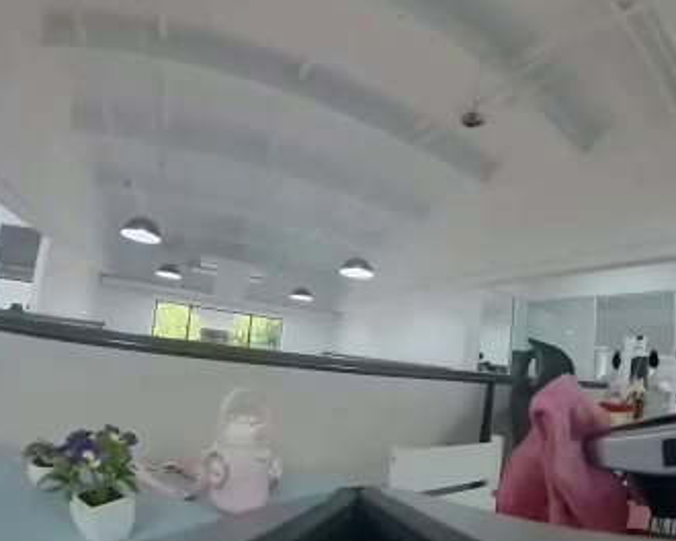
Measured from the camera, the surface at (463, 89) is 9 ft away.
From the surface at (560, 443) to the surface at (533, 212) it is 13 ft.
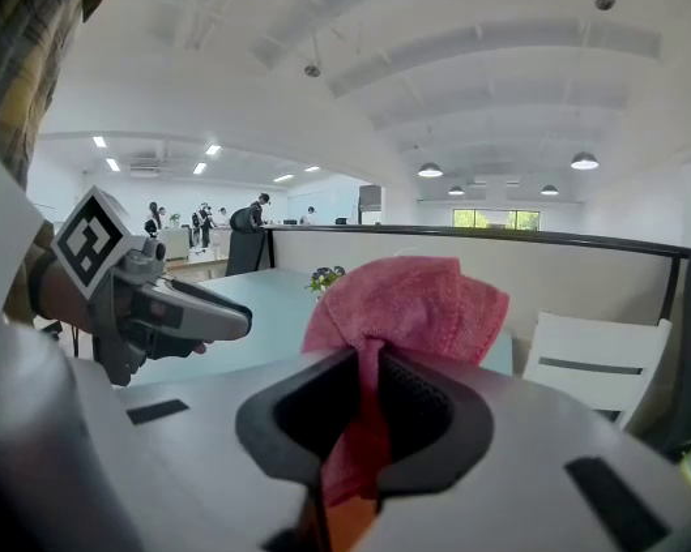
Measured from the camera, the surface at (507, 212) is 14 ft away.
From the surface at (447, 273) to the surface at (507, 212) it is 22 ft.
